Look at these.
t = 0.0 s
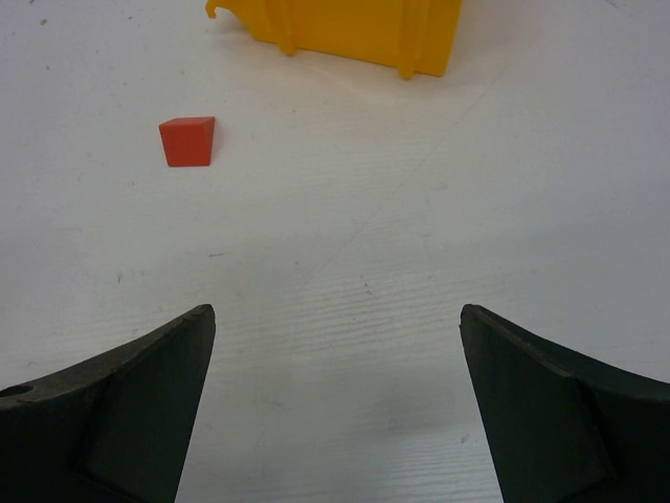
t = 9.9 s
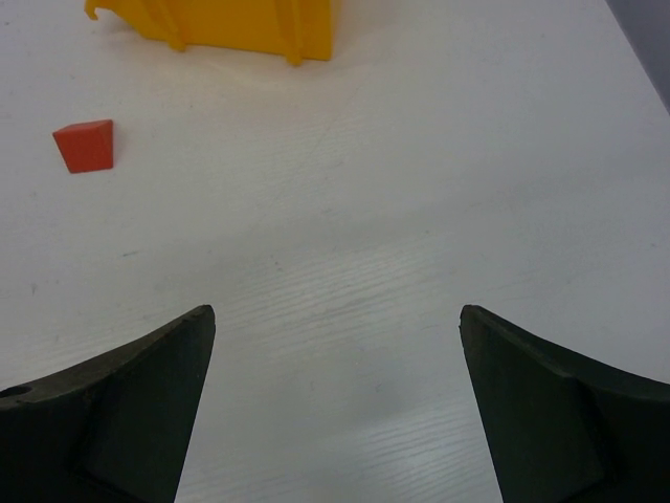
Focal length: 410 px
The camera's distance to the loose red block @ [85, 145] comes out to 273 mm.
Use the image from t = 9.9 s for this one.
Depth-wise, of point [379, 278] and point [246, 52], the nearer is point [379, 278].
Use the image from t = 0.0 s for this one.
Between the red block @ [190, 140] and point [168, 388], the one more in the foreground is point [168, 388].
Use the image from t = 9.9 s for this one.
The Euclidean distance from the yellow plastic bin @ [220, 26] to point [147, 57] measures 63 mm.
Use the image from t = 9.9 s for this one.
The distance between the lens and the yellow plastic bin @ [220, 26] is 286 mm.
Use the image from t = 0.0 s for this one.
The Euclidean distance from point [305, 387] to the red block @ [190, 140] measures 175 mm.
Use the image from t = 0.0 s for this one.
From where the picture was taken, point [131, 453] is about 91 mm away.
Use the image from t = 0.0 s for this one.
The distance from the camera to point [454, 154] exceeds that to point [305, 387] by 37 mm.
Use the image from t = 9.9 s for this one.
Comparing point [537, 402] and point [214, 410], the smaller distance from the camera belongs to point [537, 402].
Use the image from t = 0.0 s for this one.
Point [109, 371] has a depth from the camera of 87 mm.
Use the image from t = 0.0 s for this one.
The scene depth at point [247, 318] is 245 mm.
